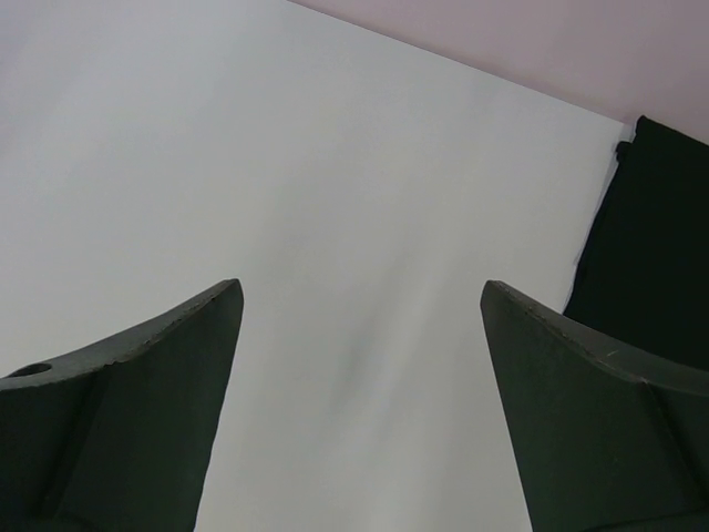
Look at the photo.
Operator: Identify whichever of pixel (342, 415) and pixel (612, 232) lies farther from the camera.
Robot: Pixel (612, 232).
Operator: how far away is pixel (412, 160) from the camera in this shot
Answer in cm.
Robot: 46.0 cm.
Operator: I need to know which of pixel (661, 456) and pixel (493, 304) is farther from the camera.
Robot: Pixel (493, 304).
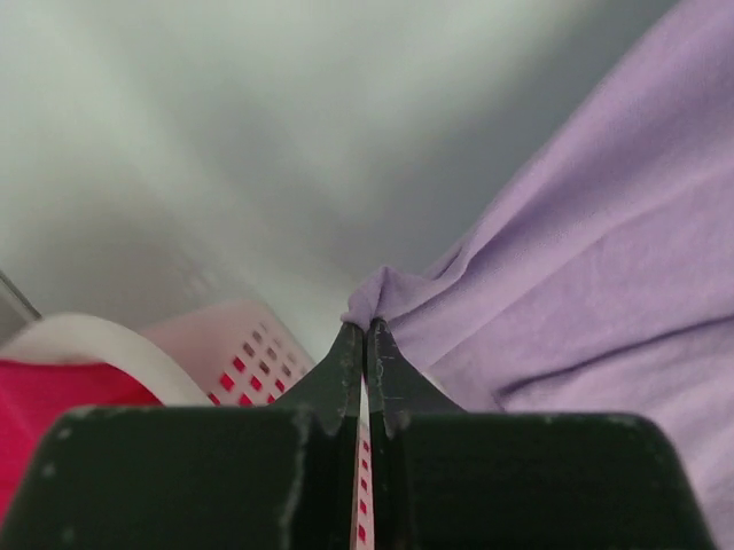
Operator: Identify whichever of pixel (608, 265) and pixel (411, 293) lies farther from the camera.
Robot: Pixel (608, 265).
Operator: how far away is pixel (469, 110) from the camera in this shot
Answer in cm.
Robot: 17.9 cm.
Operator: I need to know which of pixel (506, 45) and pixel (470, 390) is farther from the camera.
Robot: Pixel (470, 390).
